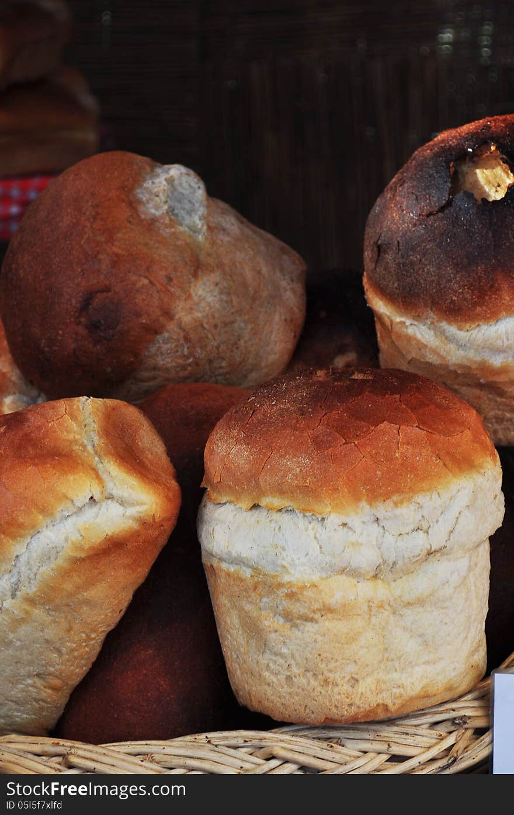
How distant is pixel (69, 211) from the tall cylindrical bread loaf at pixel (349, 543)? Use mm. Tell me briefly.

My estimate is 301 mm.

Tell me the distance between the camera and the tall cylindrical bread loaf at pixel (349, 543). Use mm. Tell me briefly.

632 mm, roughly.

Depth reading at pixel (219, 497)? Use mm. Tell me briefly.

About 677 mm.

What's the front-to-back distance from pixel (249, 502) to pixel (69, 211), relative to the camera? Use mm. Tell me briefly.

Estimated 157 mm.

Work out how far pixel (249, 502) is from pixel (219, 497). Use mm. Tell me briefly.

Around 26 mm, point to point.

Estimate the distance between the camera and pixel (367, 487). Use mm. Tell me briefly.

It's 631 mm away.

